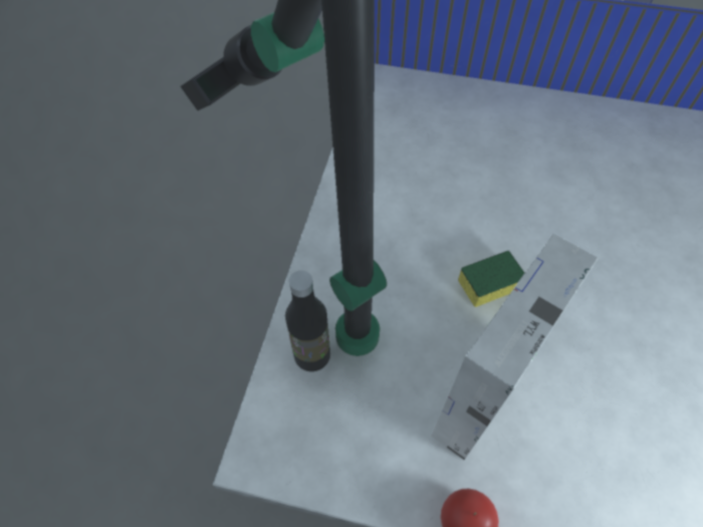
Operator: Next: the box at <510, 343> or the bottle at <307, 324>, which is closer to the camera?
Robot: The box.
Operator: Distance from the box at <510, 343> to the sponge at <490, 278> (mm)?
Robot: 354 mm.
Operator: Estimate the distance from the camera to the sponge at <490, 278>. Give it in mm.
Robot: 920 mm.
